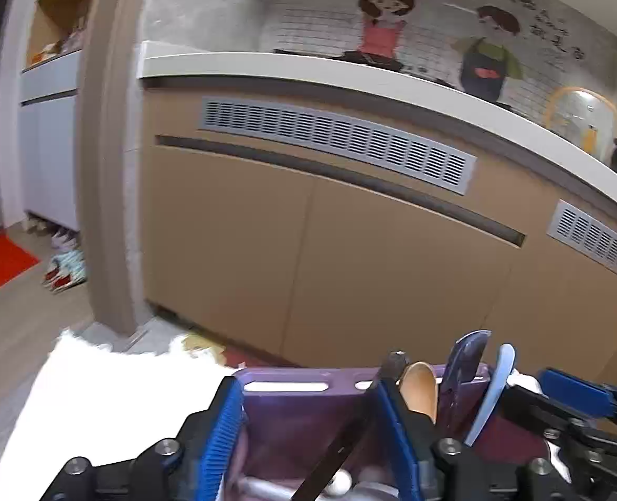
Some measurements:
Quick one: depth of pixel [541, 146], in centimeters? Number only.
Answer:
45.3
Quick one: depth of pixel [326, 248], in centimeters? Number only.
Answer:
70.2
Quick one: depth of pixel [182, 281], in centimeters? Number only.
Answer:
89.4
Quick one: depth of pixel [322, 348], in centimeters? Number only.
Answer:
80.9
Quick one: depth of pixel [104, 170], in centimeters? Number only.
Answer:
68.0
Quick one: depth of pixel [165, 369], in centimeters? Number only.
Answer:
26.4
